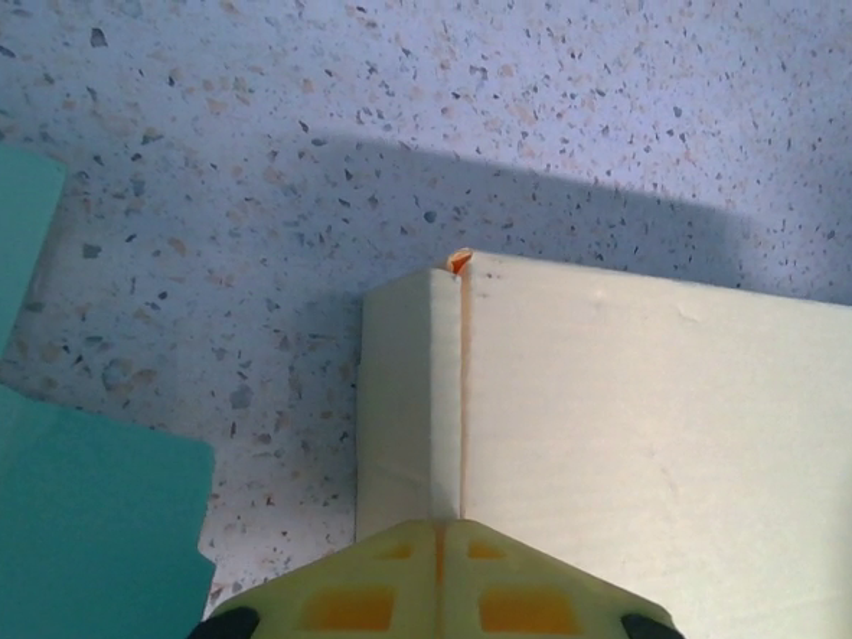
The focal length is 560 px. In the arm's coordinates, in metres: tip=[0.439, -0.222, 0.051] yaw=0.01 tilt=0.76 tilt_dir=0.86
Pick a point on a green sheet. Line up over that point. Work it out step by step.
Green sheet: pixel (16, 186)
Where the gripper would land: (357, 512)
Gap right in the image ≈ -0.062 m
Gap up in the image ≈ 0.060 m
Image right, in the arm's axes = (cos(yaw), sin(yaw)) = (cos(0.01), sin(0.01)) = (1.000, 0.010)
Image up, in the arm's axes = (-sin(yaw), cos(yaw)) = (-0.010, 1.000)
Move = gap right * image right + gap up * image up = -0.062 * (1.000, 0.010) + 0.060 * (-0.010, 1.000) = (-0.063, 0.059) m
Goal = tip + move = (0.439, -0.222) + (-0.063, 0.059) = (0.376, -0.163) m
Length of the move = sqrt((-0.063)^2 + 0.059^2) = 0.086 m
Lined up to begin with (within 0.02 m)? 0.086 >= 0.02, so no
